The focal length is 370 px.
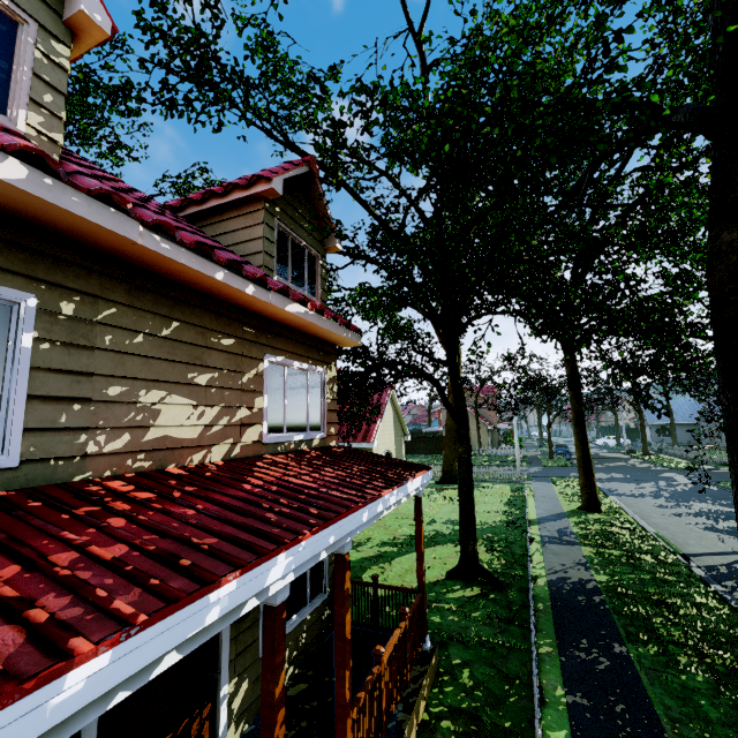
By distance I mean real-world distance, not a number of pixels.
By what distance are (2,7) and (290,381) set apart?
5015mm

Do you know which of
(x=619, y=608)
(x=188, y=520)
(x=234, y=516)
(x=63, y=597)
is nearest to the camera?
(x=63, y=597)

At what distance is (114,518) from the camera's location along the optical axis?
8.86 feet

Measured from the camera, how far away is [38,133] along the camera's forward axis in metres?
3.21

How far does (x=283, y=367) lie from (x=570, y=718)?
22.9ft

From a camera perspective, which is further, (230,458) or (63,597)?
(230,458)

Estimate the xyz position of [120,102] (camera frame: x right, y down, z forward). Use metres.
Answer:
(-10.04, -10.79, 14.91)

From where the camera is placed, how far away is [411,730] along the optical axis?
16.5 feet

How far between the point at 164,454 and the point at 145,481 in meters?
0.54

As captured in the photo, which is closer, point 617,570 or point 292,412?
point 292,412

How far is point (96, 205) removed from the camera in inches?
123

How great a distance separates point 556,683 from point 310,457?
225 inches

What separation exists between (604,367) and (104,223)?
1544cm

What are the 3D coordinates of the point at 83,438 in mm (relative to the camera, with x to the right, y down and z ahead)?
(-2598, 635, 3359)

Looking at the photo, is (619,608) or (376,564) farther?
(376,564)

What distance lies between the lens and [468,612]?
831cm

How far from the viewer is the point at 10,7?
10.1 feet

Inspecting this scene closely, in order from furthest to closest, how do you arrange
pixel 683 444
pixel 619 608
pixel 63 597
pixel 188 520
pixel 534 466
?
pixel 683 444
pixel 534 466
pixel 619 608
pixel 188 520
pixel 63 597

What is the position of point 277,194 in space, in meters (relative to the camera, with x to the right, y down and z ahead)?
(-1.52, -2.90, 6.12)

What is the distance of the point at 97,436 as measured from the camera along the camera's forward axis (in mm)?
3471

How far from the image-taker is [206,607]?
2021 millimetres

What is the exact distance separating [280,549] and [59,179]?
15.3ft

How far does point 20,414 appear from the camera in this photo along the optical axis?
294 cm
